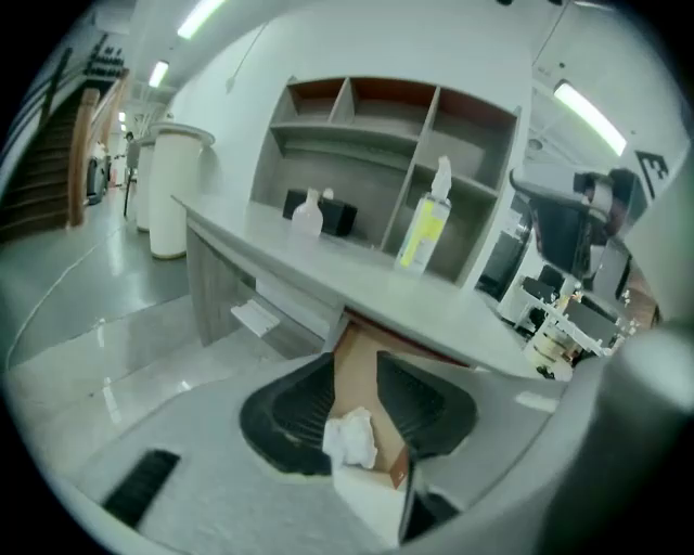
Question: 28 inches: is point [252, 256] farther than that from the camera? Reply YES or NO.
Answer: NO

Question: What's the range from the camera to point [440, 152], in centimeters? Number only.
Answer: 43.8

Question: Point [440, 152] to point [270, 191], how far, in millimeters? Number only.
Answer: 736

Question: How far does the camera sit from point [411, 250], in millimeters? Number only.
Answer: 317

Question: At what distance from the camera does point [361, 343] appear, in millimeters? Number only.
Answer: 272

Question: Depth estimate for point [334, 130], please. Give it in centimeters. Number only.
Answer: 45.0

